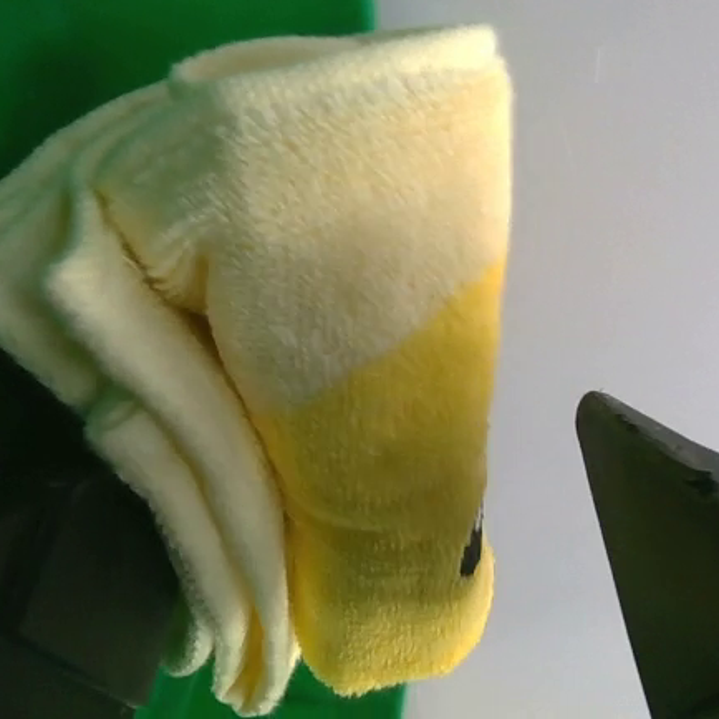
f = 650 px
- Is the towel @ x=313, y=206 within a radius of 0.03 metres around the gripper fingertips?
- No
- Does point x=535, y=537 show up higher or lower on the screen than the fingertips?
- Lower
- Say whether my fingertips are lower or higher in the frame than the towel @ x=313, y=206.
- Lower
